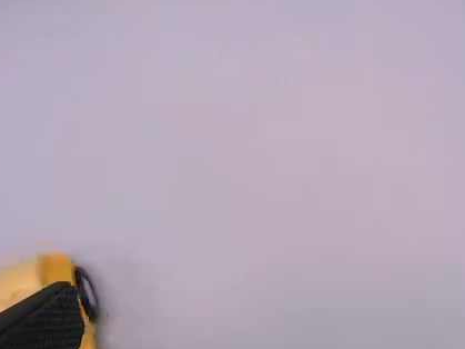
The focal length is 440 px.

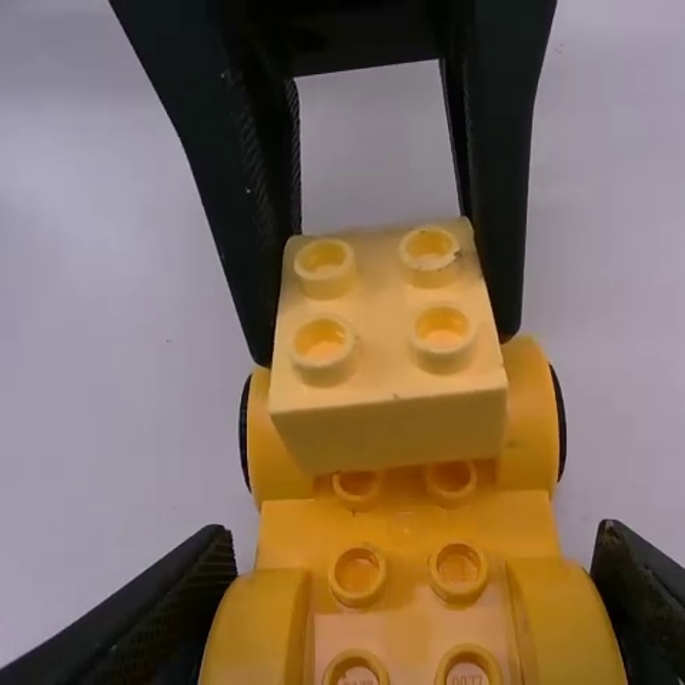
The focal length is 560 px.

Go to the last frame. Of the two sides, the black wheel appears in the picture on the right.
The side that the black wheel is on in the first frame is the left.
